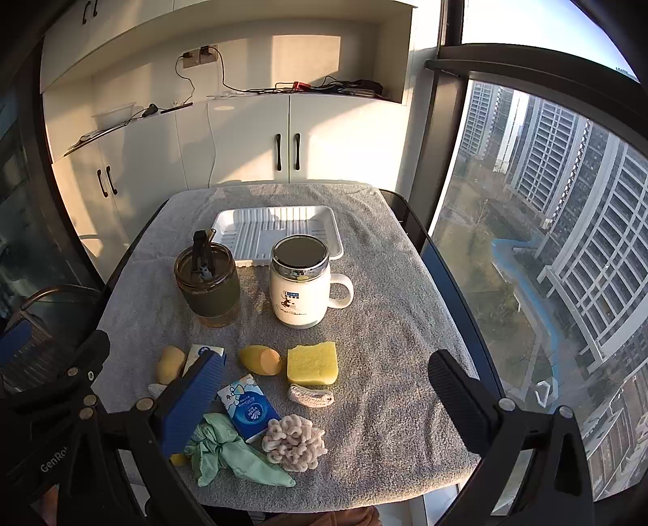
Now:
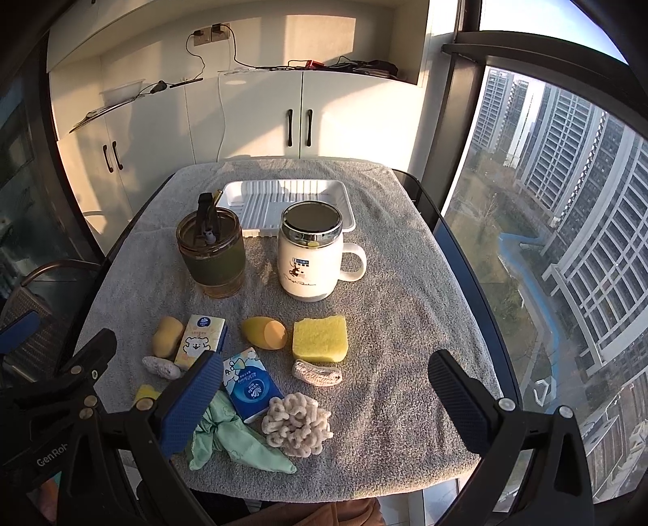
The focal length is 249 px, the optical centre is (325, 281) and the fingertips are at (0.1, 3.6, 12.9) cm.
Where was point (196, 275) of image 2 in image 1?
[194, 307]
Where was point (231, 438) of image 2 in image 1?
[235, 457]
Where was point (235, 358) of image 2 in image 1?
[235, 384]
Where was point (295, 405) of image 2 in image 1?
[291, 426]
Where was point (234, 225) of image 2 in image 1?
[228, 261]
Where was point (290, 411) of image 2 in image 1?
[287, 431]
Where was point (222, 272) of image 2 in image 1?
[218, 305]
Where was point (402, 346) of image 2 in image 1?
[390, 367]
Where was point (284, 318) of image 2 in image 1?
[278, 345]
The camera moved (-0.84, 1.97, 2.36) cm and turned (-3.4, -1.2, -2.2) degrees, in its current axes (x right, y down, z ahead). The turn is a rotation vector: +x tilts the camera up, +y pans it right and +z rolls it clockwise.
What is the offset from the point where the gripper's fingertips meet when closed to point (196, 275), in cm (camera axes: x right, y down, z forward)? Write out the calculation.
Same point in image 1: (194, 307)
Lens distortion: too large to triangulate
Depth ≈ 29.8 cm
Right of the camera ≈ -16.9 cm
Down from the camera ≈ -0.7 cm
Offset = (right, down, depth) − fingertips = (-16.9, -0.7, 29.8) − (0.1, 3.6, 12.9) = (-17.0, -4.3, 16.9) cm
Would the fingertips close on that exact spot? no
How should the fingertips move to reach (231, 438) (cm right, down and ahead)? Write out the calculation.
Same point in image 1: (235, 457)
Lens distortion: too large to triangulate
Depth ≈ 19.9 cm
Right of the camera ≈ -9.3 cm
Down from the camera ≈ 15.7 cm
Offset = (right, down, depth) − fingertips = (-9.3, 15.7, 19.9) − (0.1, 3.6, 12.9) = (-9.4, 12.1, 7.0) cm
Would the fingertips close on that exact spot? no
